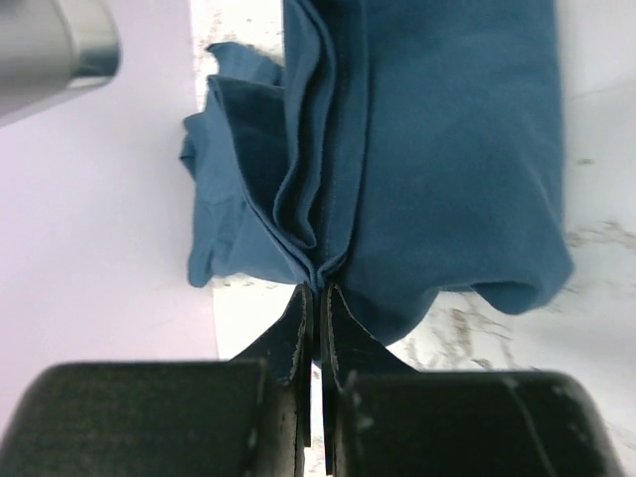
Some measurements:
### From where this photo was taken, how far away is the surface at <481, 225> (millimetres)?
The depth is 148 mm.

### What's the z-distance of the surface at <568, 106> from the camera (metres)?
It's about 0.164 m away.

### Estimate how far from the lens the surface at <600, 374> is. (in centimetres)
16.5 cm from the camera.

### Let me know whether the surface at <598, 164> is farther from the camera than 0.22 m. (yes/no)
no

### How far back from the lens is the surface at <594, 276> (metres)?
I'd estimate 0.163 m.

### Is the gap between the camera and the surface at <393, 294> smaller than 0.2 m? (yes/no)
yes

